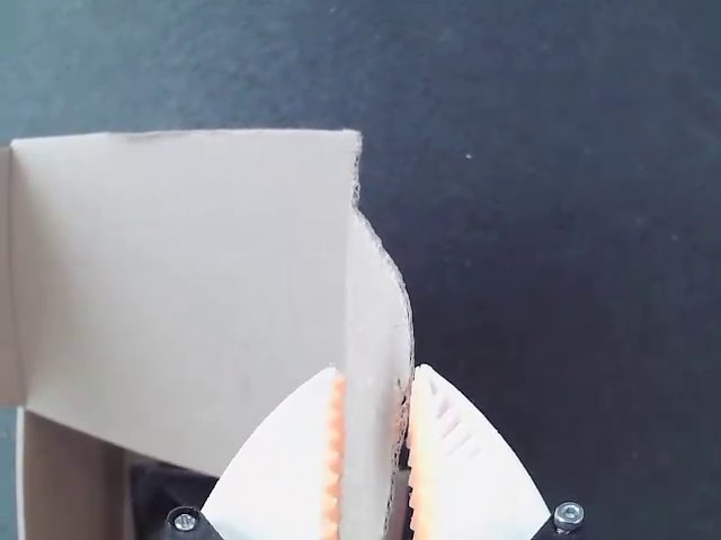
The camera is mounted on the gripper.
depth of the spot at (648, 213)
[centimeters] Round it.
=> 28 cm
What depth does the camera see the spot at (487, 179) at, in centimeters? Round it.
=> 30 cm
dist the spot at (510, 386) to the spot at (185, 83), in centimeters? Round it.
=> 27 cm
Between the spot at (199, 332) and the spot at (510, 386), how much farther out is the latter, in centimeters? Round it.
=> 8 cm
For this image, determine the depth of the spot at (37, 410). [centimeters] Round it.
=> 25 cm
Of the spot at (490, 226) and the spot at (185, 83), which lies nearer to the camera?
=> the spot at (490, 226)
